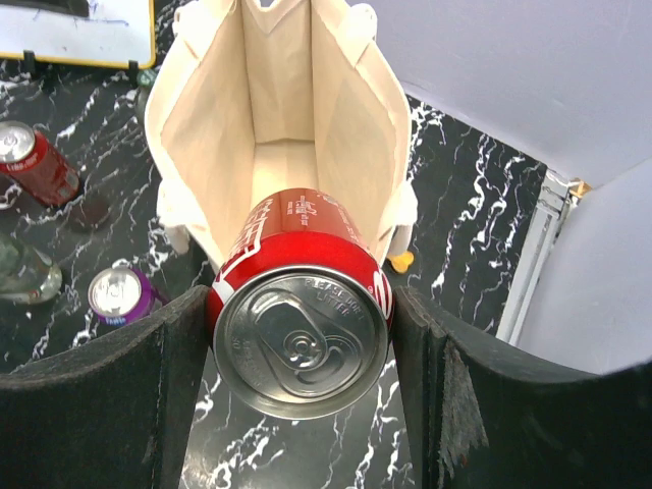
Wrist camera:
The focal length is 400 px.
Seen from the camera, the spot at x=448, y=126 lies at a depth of 71.0 cm.
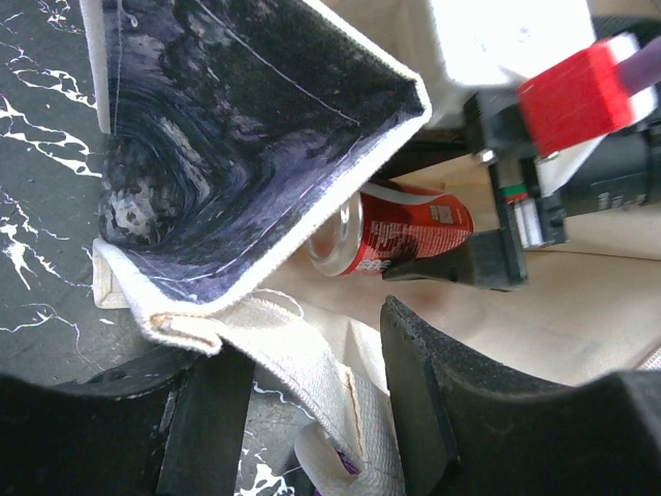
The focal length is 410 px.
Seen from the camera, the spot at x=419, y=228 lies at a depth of 25.3 cm.
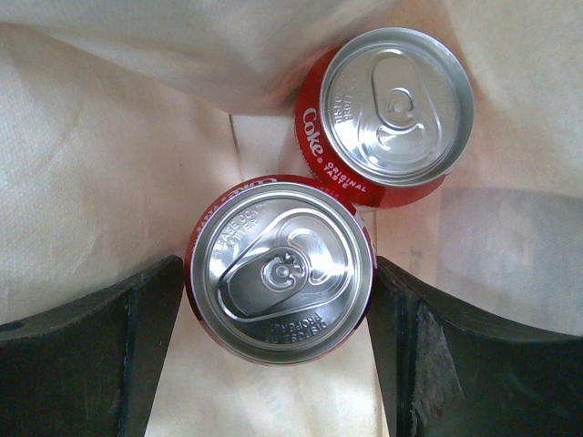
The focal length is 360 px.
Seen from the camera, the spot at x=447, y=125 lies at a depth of 12.3 cm.
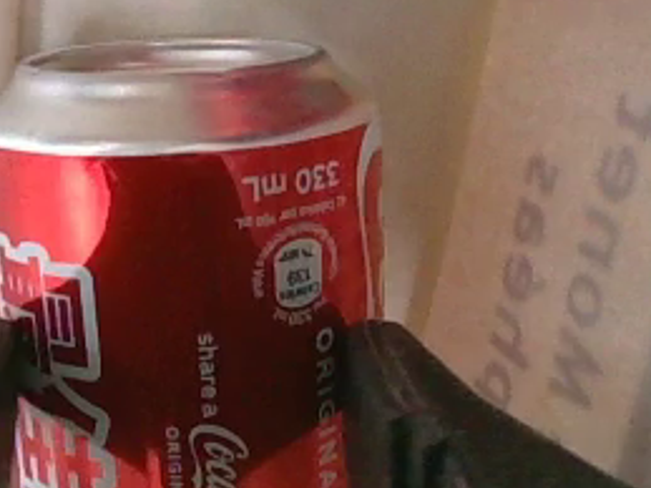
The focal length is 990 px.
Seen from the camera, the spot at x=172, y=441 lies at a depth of 13.4 cm.
